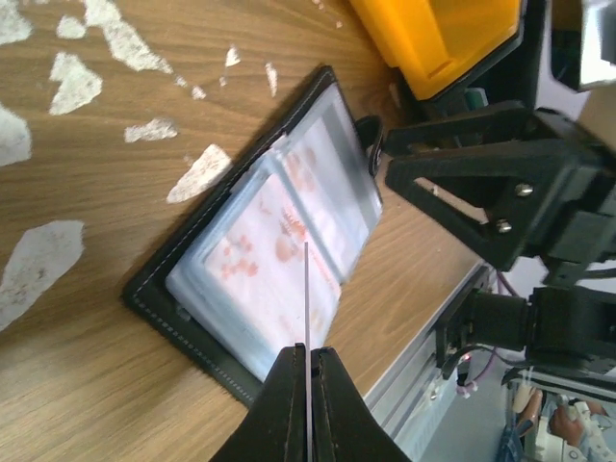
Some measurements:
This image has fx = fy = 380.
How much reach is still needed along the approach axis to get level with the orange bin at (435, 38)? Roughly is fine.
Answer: approx. 7 inches
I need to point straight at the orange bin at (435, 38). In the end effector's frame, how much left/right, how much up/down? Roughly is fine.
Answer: right 3 inches, then up 3 inches
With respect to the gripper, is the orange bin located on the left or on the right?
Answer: right
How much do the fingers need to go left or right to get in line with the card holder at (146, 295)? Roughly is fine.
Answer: left 2 inches
